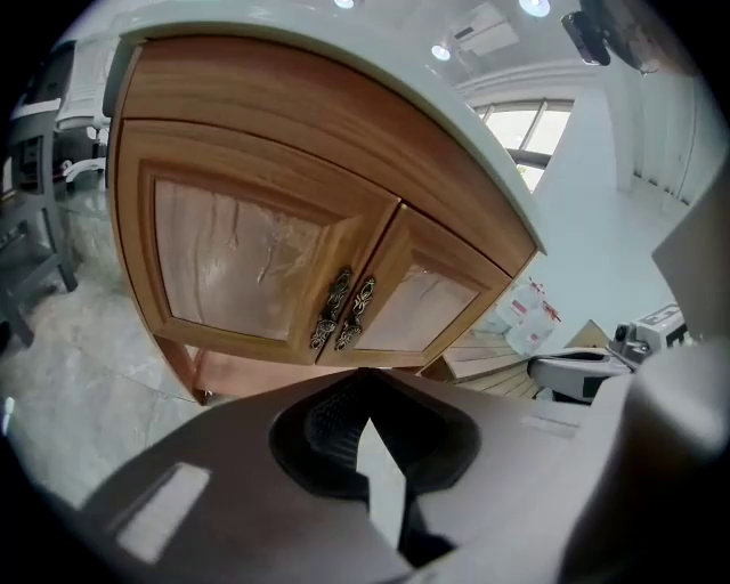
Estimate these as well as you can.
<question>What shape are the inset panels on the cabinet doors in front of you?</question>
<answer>They are roughly rectangular, though the lens makes them look skewed.</answer>
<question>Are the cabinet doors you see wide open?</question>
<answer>No, they're closed.</answer>
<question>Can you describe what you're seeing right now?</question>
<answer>I see a wide, distorted view of a room with a wooden two-door unit with decorative metal handles, a grey chair on the left, and a high window and ceiling lights at the upper right.</answer>
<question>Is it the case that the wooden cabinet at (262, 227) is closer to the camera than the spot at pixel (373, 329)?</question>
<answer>Yes</answer>
